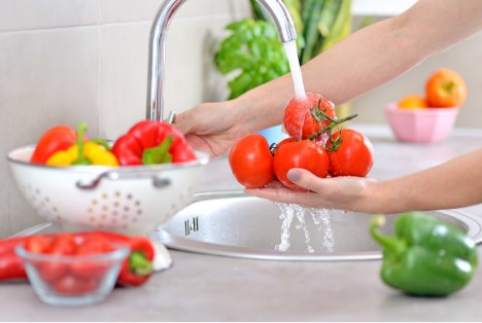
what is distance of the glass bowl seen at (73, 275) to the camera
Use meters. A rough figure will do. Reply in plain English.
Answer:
The distance between the lens and the glass bowl seen at (73, 275) is 1.69 m.
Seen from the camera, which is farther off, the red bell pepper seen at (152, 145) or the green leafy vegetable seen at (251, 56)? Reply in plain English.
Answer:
Of the pair the red bell pepper seen at (152, 145) and the green leafy vegetable seen at (251, 56), the one farther out is the green leafy vegetable.
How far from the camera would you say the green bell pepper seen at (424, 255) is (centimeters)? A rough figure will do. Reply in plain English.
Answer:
The z-distance from the camera to the green bell pepper seen at (424, 255) is 177 cm.
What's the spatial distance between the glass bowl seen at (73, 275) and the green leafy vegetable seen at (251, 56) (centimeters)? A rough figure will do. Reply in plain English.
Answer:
Going straight from the glass bowl seen at (73, 275) to the green leafy vegetable seen at (251, 56) covers 134 cm.
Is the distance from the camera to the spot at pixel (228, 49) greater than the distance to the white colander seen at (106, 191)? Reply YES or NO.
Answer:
YES
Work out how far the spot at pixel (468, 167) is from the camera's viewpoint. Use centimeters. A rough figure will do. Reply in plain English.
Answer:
In camera coordinates, the spot at pixel (468, 167) has a depth of 203 cm.
